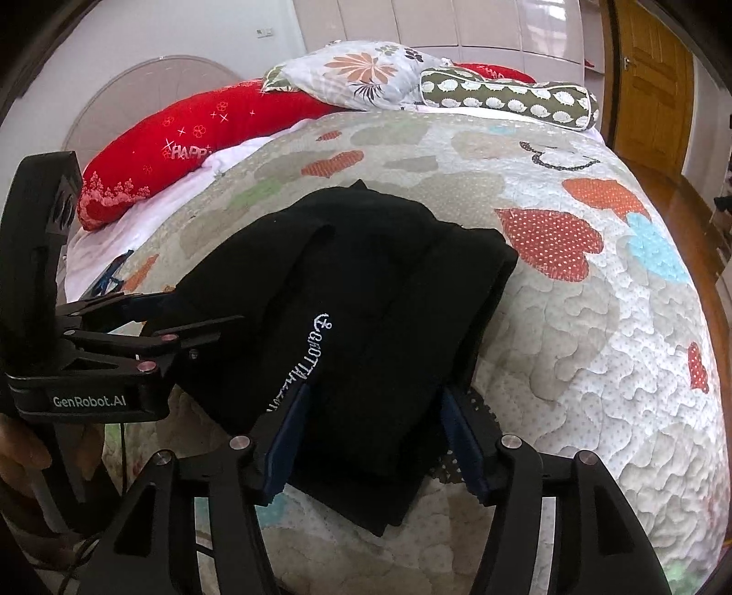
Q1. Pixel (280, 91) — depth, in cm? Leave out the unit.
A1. 56.2

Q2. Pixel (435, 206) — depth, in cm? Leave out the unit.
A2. 23.3

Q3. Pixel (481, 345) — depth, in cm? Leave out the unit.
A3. 14.8

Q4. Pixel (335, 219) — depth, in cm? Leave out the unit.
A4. 16.1

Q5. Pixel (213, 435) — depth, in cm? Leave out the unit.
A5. 13.5

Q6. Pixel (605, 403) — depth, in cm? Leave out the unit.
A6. 10.6

